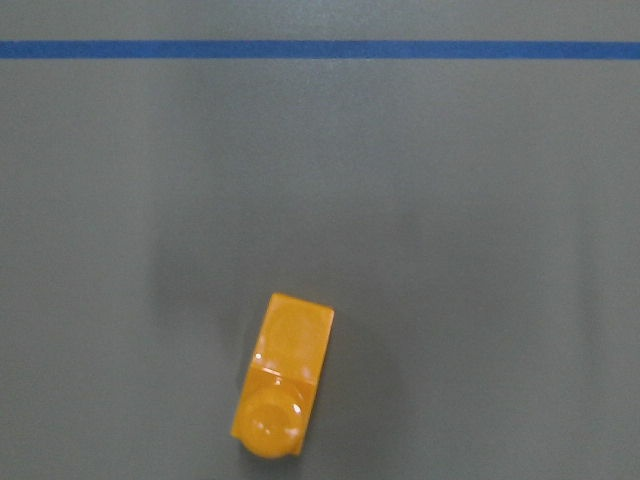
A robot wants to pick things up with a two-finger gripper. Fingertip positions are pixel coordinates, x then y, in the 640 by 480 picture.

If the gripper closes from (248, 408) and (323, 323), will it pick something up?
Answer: No

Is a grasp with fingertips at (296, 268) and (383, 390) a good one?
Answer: No

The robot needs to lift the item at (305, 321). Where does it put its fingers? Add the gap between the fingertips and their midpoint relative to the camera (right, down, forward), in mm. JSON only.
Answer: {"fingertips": [[232, 351], [340, 380]], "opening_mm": 54, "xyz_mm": [-17, 62, 224]}

